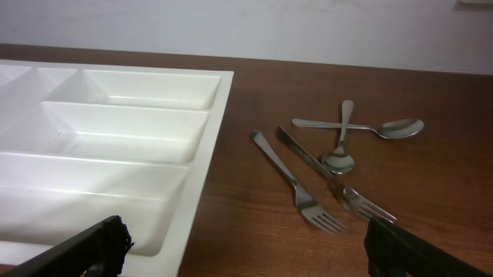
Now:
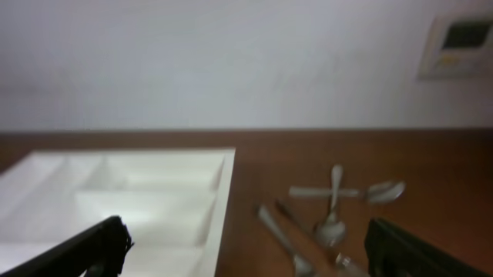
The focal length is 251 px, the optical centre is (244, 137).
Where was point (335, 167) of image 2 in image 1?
[345, 102]
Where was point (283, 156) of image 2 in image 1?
[287, 87]
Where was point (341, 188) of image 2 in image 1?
[351, 124]
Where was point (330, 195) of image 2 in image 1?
[339, 127]
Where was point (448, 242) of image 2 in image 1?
[467, 183]
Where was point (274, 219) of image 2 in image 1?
[273, 147]
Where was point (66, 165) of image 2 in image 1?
[33, 74]
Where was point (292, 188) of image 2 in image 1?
[295, 119]
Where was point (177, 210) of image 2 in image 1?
[162, 129]
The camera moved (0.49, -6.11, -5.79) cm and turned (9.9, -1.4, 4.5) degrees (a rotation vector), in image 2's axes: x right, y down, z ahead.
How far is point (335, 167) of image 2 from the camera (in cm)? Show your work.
Same point in image 1: (345, 102)
Lens distortion: small
Corrected for the turn = (345, 102) rotated by (-9.9, 1.4, -4.5) degrees = (350, 137)
Disparity in y = 137 - 167 = -30 px
Pixels from centre = 137 - 137 = 0 px
Depth = (focal length × move down - pixels from centre × move ahead) / disparity = (251 × (-6.11) - 0 × (-5.79)) / (-30) = (-1533.61 - 0) / (-30) = -1533.61 / (-30) = 51.1 cm
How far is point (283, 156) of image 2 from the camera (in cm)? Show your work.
Same point in image 1: (287, 87)
Lens distortion: small
Corrected for the turn = (287, 87) rotated by (-9.9, 1.4, -4.5) degrees = (290, 127)
Disparity in y = 127 - 156 = -29 px
Pixels from centre = 127 - 137 = -10 px
Depth = (focal length × move down - pixels from centre × move ahead) / disparity = (251 × (-6.11) - (-10) × (-5.79)) / (-29) = (-1533.61 - 57.9) / (-29) = -1591.51 / (-29) = 54.9 cm
